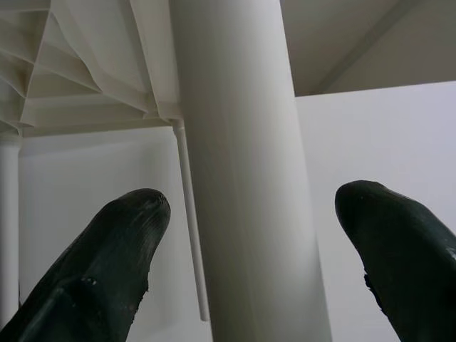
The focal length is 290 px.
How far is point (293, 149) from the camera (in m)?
0.082
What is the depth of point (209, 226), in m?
0.082
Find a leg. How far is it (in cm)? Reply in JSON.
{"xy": [243, 177], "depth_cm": 7.7}
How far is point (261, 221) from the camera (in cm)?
7.5
